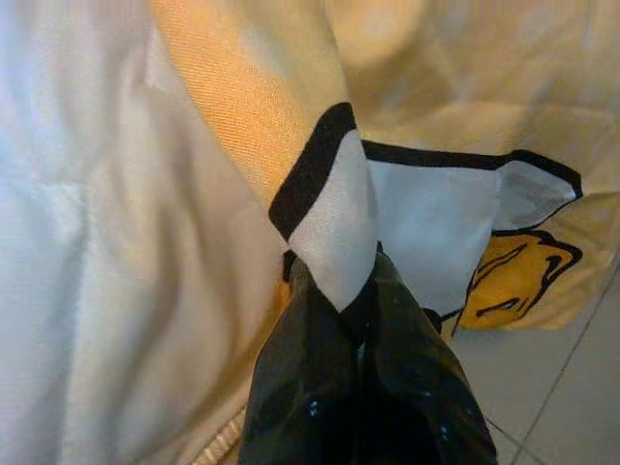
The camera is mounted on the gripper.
foreground pick, the surface at column 470, row 248 vs the surface at column 299, row 157 ... the surface at column 299, row 157
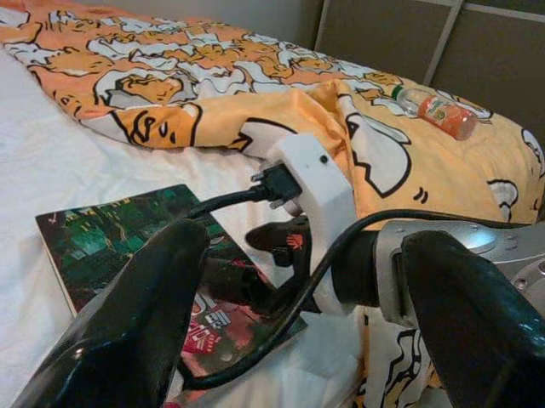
foreground pick, the book at column 102, row 229 vs the orange-labelled bottle at column 438, row 111 ... the book
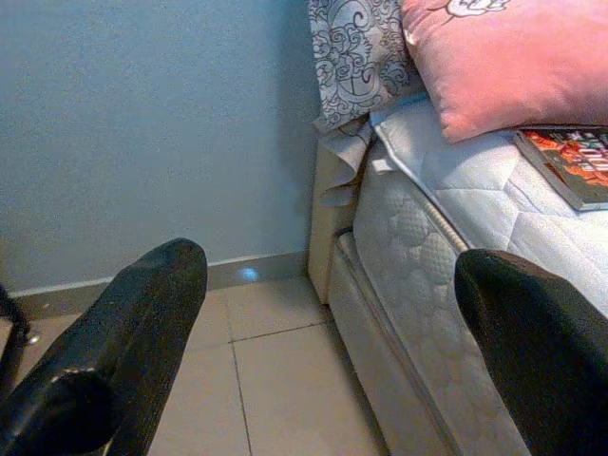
foreground pick, the surface at column 521, row 287 vs the book at column 575, row 161 ... the surface at column 521, row 287
